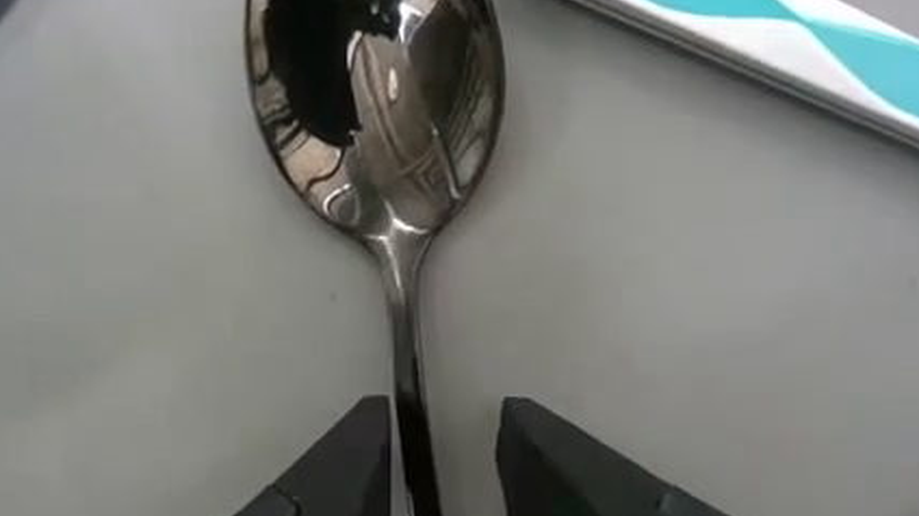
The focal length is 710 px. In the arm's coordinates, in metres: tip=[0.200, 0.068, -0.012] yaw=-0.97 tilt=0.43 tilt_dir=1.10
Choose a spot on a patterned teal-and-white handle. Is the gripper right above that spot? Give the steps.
Patterned teal-and-white handle: pixel (813, 37)
Going straight down, the gripper lands at: (450, 425)
Gap right in the picture ~ 0.048 m
Gap up in the picture ~ 0.053 m
Picture right, in the arm's axes = (cos(yaw), sin(yaw)) = (cos(-0.97), sin(-0.97)) = (0.565, -0.825)
Picture up, in the arm's axes = (-sin(yaw), cos(yaw)) = (0.825, 0.565)
Move = gap right * picture right + gap up * picture up = 0.048 * (0.565, -0.825) + 0.053 * (0.825, 0.565) = (0.071, -0.010) m
Target = tip + move = (0.200, 0.068) + (0.071, -0.010) = (0.271, 0.058) m
Length of the move = sqrt(0.071**2 + (-0.010)**2) = 0.072 m
Lined up (within 0.02 m)? 0.072 >= 0.02, so no
